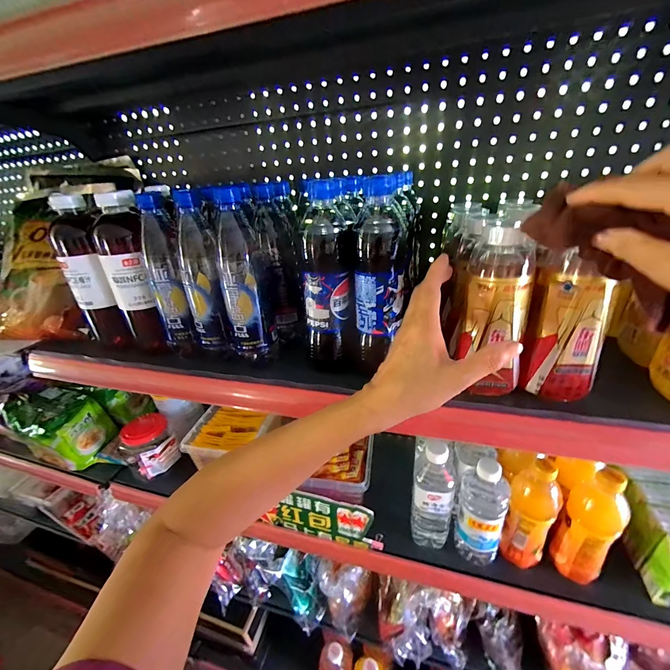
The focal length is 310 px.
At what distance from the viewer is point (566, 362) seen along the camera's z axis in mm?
317

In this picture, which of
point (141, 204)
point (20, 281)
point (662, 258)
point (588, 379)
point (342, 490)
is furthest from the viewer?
point (20, 281)

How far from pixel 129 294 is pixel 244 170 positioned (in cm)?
30.3

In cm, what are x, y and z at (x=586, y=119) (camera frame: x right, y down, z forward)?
(34.1, -29.2, 42.2)

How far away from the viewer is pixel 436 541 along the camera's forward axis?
54.0 cm

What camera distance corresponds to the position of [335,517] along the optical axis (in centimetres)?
53.3

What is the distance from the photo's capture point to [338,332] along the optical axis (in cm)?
40.4

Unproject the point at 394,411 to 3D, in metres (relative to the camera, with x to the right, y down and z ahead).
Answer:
(0.049, 0.062, 0.254)

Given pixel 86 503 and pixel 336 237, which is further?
pixel 86 503

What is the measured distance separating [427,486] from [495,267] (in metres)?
0.353

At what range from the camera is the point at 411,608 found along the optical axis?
0.622 m

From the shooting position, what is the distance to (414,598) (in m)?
0.628

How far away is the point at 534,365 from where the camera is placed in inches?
13.37

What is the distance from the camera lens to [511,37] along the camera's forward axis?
0.406m

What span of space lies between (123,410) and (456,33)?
1.068 m

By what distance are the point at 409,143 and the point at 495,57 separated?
14.1 cm

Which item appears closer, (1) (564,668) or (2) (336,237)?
(2) (336,237)

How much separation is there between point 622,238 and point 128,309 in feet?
1.904

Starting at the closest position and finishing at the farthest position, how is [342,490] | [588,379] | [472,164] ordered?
1. [588,379]
2. [472,164]
3. [342,490]

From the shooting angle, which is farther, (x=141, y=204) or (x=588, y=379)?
(x=141, y=204)

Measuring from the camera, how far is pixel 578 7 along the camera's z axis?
38.2 centimetres

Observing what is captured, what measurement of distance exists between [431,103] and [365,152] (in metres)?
0.115

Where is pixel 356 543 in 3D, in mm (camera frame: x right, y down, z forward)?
(39, 370, 552)
